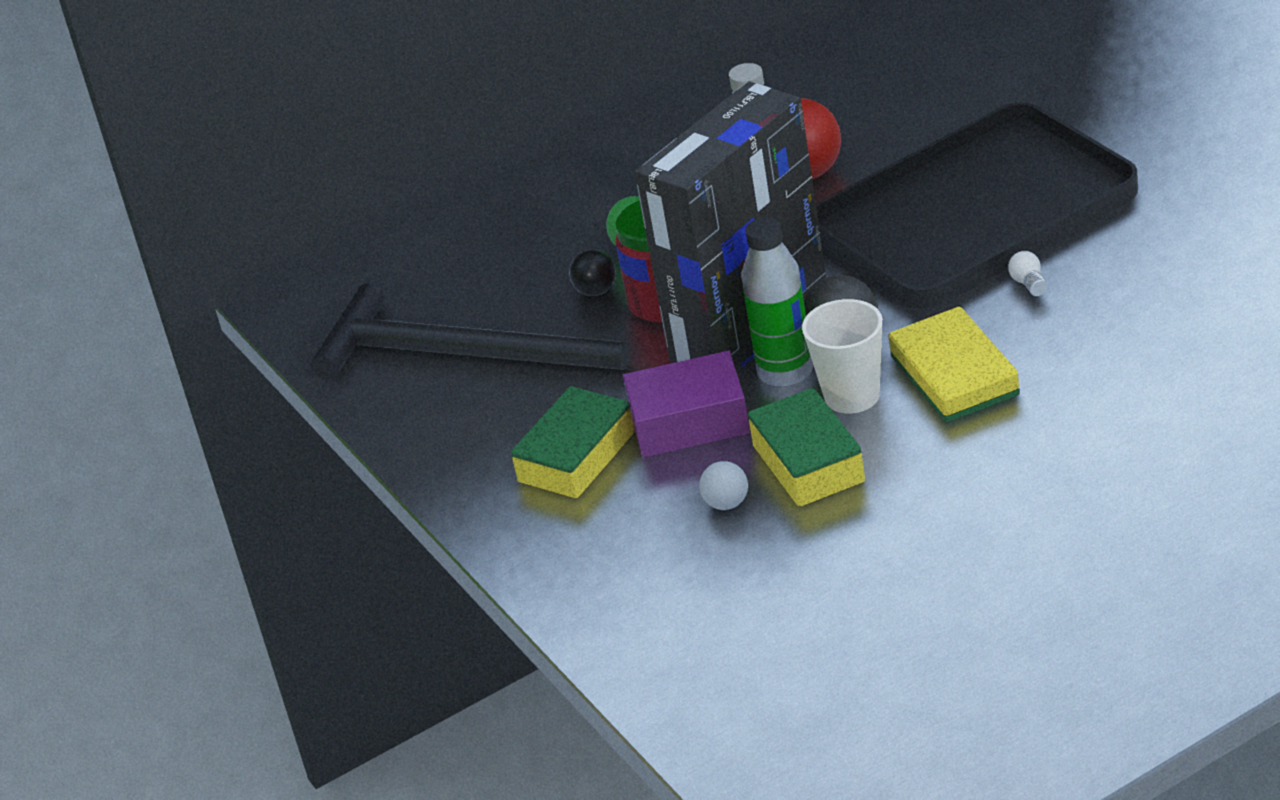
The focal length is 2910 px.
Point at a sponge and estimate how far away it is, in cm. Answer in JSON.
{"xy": [806, 447], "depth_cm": 238.8}
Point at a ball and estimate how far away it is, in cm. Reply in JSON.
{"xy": [723, 485], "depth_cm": 237.3}
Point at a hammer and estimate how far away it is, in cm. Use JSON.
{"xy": [454, 340], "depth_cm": 260.5}
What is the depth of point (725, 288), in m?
2.486
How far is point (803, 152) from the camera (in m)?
2.511
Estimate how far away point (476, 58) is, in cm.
295.1
